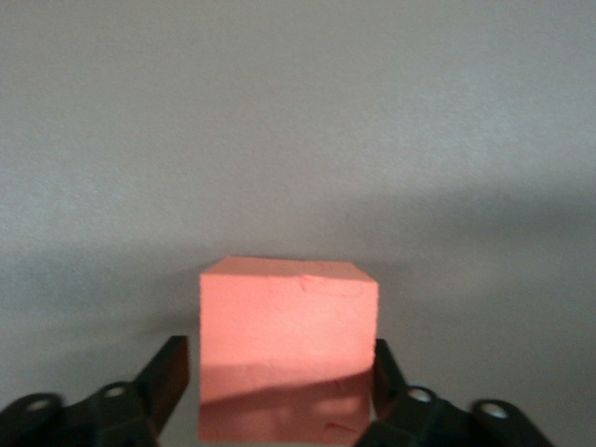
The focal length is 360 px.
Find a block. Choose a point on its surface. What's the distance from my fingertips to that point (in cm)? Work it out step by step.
Where the fingertips would meet: pixel (278, 363), depth ≈ 16.4 cm
Block: pixel (289, 326), depth ≈ 13.1 cm
Forward = object depth − fingertip depth = 13.1 − 16.4 = -3.3 cm
Right of the fingertips ≈ 0.6 cm
Down from the fingertips ≈ -2.6 cm
Distance = √(forward² + right² + down²) = √((-3.3)² + 0.6² + (-2.6)²) = 4.2 cm
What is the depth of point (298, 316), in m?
0.131
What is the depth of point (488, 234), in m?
0.183
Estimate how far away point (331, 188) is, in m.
0.178
